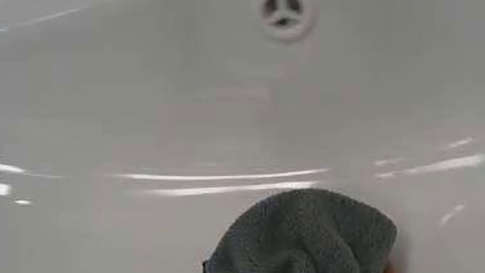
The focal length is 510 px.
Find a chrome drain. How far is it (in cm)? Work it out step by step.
Pixel: (282, 7)
Opposite edges: (260, 21), (308, 1)
Apparent span = √((308 − 260)² + (21 − 1)²) = 52 px
Real span ≈ 2.5 cm
Distance from the camera = focal length × real span ÷ apparent span = 510 × 2.5 ÷ 52 = 24.5 cm
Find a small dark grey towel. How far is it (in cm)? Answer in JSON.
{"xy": [296, 240], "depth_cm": 19.4}
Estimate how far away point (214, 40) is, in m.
0.250
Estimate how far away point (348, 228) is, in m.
0.207
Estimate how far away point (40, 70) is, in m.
0.266
